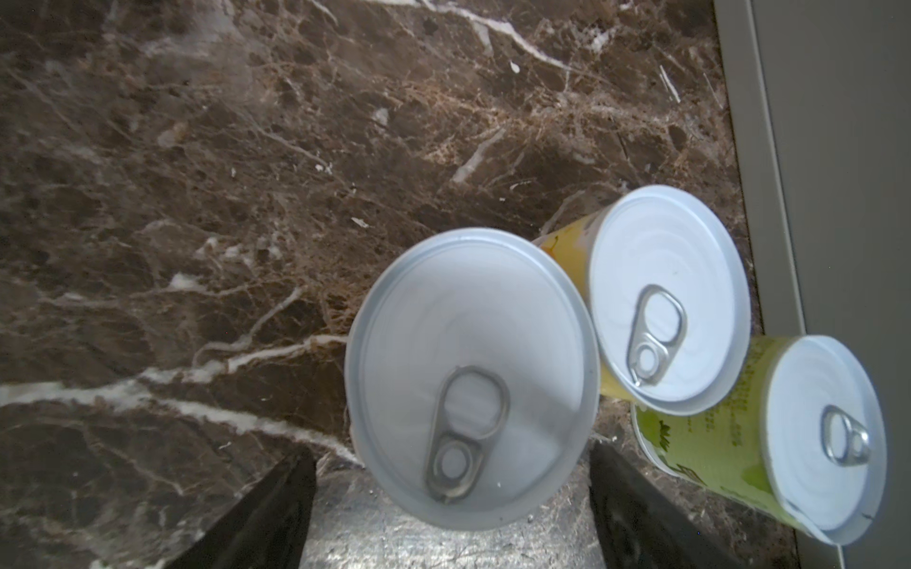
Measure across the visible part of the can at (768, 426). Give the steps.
Physical size ≈ 7.1 cm
Opposite edges: (736, 500), (809, 335)
Apparent size = √((809 − 736)² + (500 − 335)²) = 180 px
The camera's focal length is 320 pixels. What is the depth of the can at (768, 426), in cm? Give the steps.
Distance from the camera = focal length × physical size / apparent size = 320 × 7.1 / 180 = 12.6 cm
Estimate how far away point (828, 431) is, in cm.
13.0
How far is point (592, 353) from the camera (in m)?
0.099
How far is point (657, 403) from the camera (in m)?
0.106
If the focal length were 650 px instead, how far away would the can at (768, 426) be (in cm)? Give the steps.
Distance from the camera = focal length × physical size / apparent size = 650 × 7.1 / 180 = 25.6 cm
